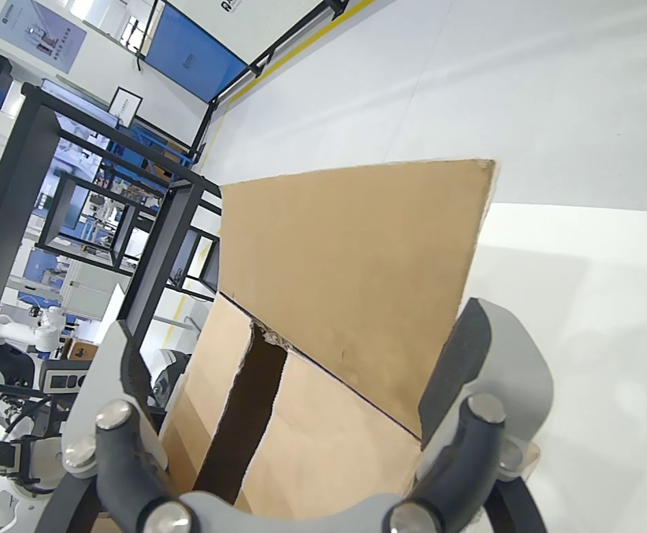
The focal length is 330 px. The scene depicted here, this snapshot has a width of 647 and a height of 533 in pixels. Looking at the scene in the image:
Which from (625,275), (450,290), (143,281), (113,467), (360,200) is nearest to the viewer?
(113,467)

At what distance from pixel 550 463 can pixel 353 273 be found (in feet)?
0.68

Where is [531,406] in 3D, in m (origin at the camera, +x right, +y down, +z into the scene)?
(0.047, 0.032, 0.073)

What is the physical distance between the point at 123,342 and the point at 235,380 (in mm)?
199

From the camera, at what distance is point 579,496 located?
0.20 m

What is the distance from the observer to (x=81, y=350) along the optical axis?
1.57 m

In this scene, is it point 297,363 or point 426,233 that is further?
point 297,363

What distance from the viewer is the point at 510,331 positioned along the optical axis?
0.08 metres

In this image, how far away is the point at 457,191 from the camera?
0.438 ft

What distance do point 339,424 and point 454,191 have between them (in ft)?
0.43

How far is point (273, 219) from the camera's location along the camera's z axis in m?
0.25

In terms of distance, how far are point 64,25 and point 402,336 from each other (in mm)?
3766

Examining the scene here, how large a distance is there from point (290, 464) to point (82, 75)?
11.724 feet

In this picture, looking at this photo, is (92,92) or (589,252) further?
(92,92)

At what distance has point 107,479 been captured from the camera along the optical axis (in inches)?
2.38

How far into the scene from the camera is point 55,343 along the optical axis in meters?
1.32

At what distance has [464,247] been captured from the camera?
0.422ft

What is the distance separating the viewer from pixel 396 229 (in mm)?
155

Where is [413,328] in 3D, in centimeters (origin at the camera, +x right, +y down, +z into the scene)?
(3.8, 2.8, 14.1)

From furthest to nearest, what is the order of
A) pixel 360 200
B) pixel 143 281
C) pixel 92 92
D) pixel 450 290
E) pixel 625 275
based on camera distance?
pixel 92 92 → pixel 143 281 → pixel 625 275 → pixel 360 200 → pixel 450 290

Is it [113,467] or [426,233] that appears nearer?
[113,467]

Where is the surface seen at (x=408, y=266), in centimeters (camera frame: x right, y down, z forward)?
(3.7, 0.2, 14.8)

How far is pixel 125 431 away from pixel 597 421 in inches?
11.00
